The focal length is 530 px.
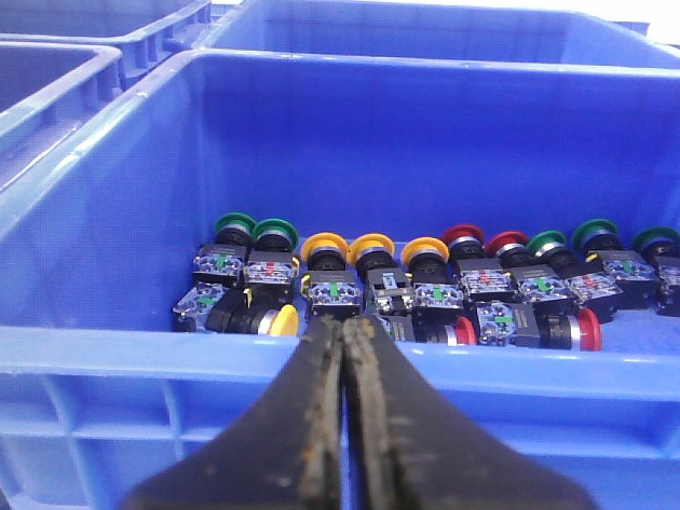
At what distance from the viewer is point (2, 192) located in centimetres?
19.6

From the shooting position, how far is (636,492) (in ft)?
0.598

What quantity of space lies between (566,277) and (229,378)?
33.7 cm

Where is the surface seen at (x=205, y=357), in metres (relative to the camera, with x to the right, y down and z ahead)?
(-0.034, 0.026, 0.136)

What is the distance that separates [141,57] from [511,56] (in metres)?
0.469

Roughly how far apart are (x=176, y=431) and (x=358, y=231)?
12.91 inches

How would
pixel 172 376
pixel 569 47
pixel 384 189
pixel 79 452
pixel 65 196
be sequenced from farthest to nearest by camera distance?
pixel 569 47
pixel 384 189
pixel 65 196
pixel 79 452
pixel 172 376

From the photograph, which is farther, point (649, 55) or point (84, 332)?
point (649, 55)

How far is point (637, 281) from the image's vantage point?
40.5 cm

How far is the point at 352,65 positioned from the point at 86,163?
8.91 inches

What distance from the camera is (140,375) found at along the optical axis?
133mm

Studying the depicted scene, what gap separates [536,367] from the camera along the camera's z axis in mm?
141

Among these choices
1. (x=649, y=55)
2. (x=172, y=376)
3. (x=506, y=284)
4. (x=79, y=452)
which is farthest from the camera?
(x=649, y=55)

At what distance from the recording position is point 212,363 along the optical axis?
0.442ft

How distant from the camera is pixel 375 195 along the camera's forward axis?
1.478 feet

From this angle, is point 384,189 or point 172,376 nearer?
point 172,376

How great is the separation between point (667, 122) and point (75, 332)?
44.8cm

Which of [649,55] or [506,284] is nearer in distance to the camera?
[506,284]

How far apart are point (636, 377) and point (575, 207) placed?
35.0 cm

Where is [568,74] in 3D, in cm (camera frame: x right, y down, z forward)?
(17.2, -13.6, 40.0)

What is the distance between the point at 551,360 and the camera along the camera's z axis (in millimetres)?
142

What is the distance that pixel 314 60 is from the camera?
0.396 metres

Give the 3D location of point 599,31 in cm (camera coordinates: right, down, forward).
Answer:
(29.7, -25.5, 60.3)
